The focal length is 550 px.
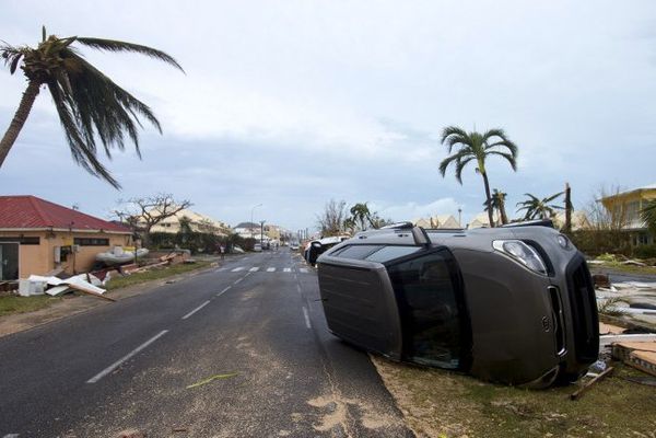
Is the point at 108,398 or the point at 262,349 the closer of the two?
the point at 108,398

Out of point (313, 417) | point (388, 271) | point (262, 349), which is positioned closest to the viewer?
point (313, 417)

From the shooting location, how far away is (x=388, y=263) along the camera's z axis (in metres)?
6.19

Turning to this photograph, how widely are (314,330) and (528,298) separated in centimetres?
560

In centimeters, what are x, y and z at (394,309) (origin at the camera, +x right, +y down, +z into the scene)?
(74, 100, 607)

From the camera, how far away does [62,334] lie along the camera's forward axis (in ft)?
35.4

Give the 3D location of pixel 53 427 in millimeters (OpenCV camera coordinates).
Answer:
(-2499, 1893, 4961)

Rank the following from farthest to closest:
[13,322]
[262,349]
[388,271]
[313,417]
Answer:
1. [13,322]
2. [262,349]
3. [388,271]
4. [313,417]

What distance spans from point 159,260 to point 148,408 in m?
37.9

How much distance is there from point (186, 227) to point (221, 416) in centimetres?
6560

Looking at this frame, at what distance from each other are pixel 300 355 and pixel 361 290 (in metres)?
1.85

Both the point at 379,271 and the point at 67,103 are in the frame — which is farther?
the point at 67,103

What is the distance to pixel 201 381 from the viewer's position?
646 centimetres

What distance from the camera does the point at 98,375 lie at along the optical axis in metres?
6.95

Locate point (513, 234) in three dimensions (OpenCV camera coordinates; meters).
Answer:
(1.88, 0.16, 5.54)

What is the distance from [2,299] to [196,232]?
172ft

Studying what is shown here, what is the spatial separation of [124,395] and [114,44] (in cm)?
1154

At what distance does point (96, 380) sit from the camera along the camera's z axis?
6664 millimetres

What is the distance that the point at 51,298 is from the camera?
719 inches

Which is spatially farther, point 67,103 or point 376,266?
point 67,103

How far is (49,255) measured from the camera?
28281 millimetres

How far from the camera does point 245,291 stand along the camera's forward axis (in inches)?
757

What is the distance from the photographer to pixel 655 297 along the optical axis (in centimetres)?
1452
